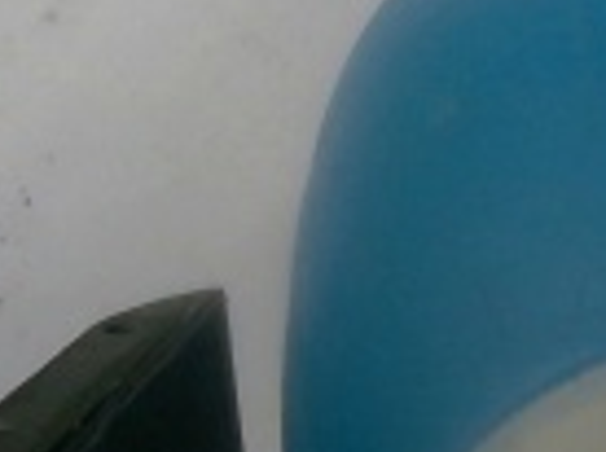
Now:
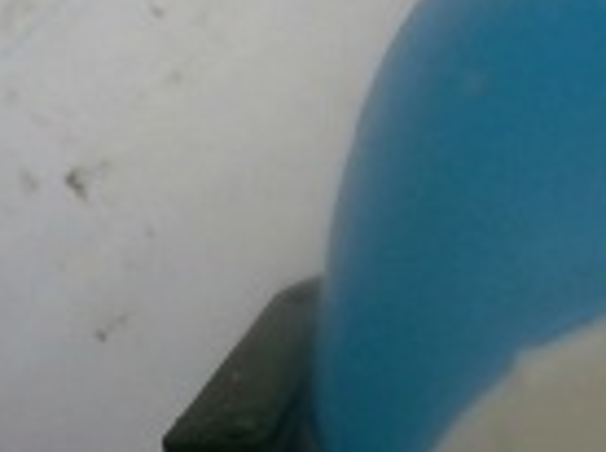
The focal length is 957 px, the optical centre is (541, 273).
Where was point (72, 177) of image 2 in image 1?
out of view
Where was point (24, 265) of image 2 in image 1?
out of view
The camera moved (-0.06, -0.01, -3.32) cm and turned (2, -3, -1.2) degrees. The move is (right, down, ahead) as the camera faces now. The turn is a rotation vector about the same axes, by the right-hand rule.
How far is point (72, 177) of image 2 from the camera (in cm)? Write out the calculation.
Same point in image 1: out of view, so can't triangulate
Estimated depth ≈ 26.3 cm
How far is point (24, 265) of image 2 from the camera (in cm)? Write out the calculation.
Same point in image 1: out of view, so can't triangulate
Estimated depth ≈ 26.4 cm
